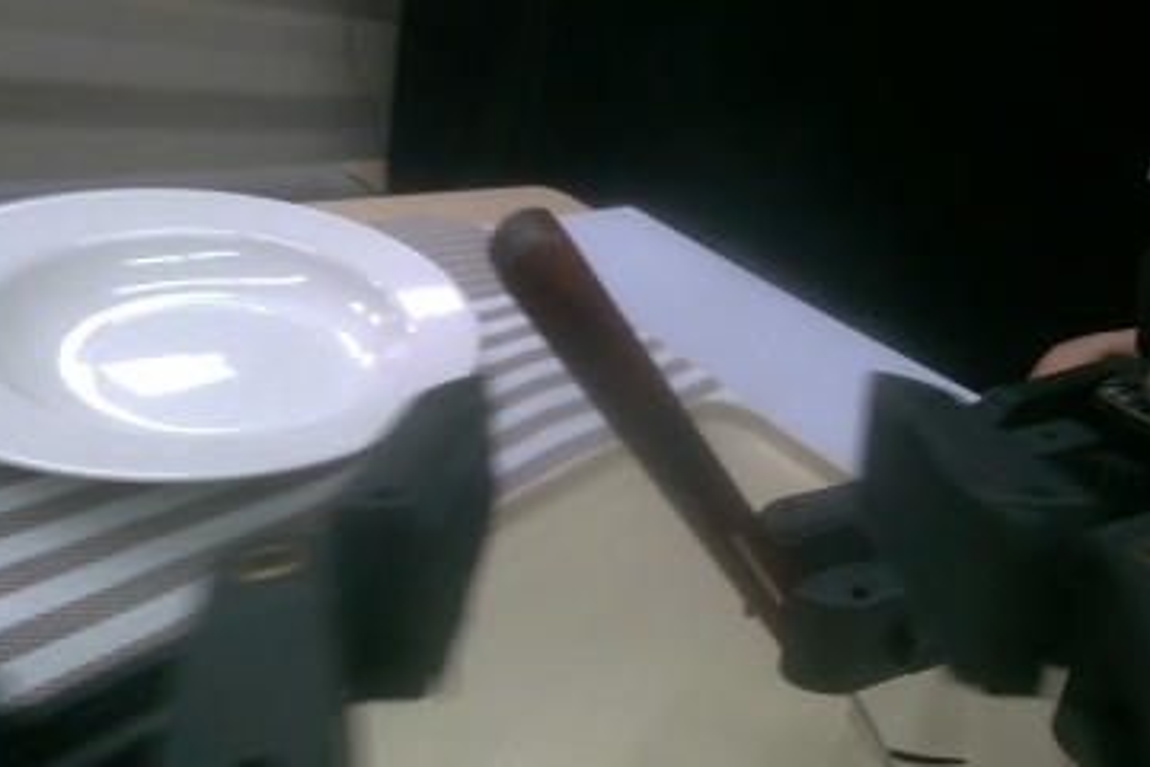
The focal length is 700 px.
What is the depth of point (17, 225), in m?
0.292
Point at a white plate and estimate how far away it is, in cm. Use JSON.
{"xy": [190, 333], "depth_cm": 30.6}
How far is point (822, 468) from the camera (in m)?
0.348
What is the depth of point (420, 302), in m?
0.337
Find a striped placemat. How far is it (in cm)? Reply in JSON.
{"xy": [71, 557], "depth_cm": 21.1}
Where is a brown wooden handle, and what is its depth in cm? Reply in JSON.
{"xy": [541, 266], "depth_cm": 9.0}
